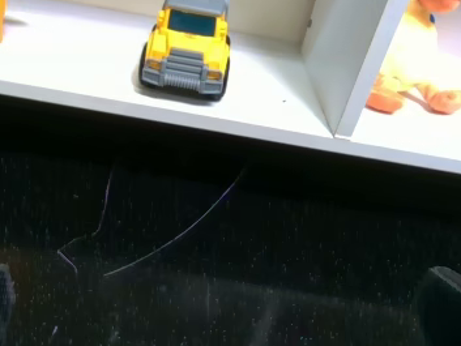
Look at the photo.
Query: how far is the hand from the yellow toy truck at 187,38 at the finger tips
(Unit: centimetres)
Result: Approximately 22.4cm.
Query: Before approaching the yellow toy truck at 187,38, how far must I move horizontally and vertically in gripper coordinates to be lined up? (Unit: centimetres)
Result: Left 1.6cm; up 2.3cm.
